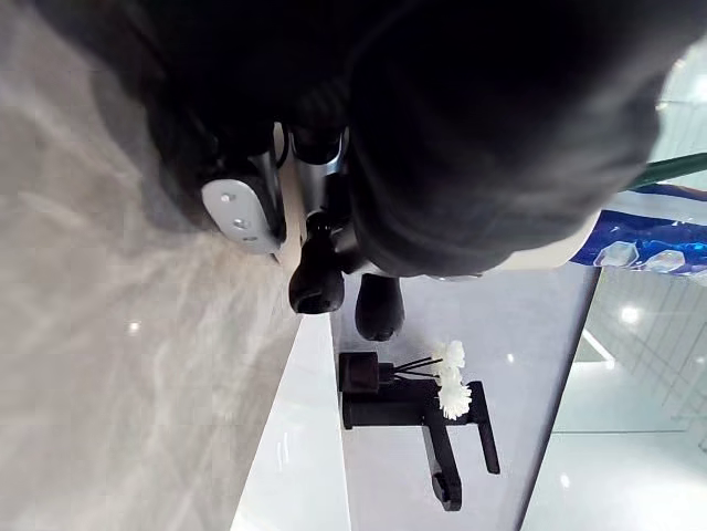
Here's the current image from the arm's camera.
Which lies at a shorter distance from the camera: pixel x=318, y=97 or pixel x=206, y=385?
Pixel x=318, y=97
Identify the one closer to the camera: pixel x=208, y=249 or pixel x=144, y=316.
Pixel x=144, y=316
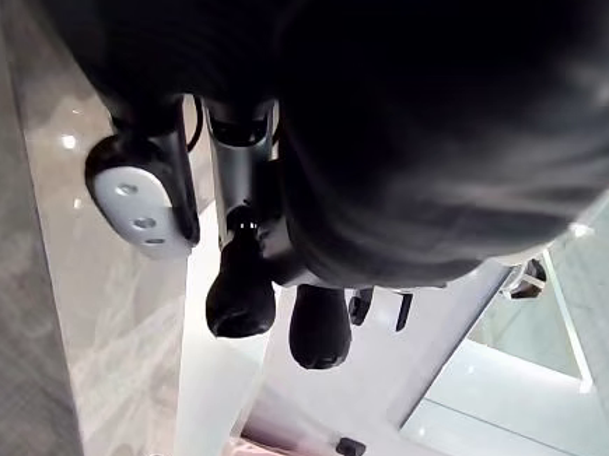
Which lies at a shorter distance from the camera: pixel x=149, y=353 or pixel x=479, y=227?
Pixel x=479, y=227
Identify the one closer to the camera: pixel x=249, y=197 or pixel x=555, y=63.
Pixel x=555, y=63
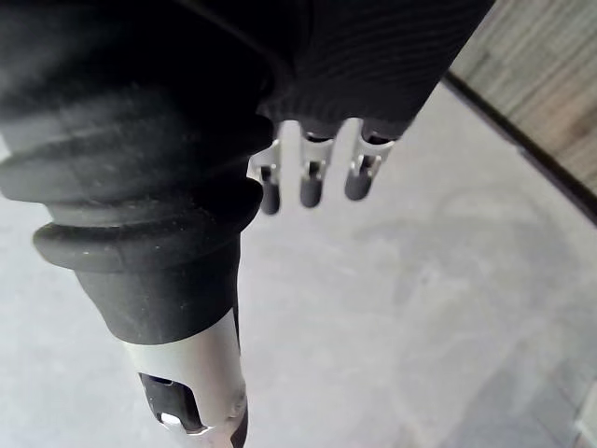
Which lies at a shorter distance from the camera: pixel x=502, y=52 or pixel x=544, y=271?
Pixel x=544, y=271
Identify the one closer to the camera: pixel x=118, y=414 or pixel x=576, y=129.
Pixel x=118, y=414
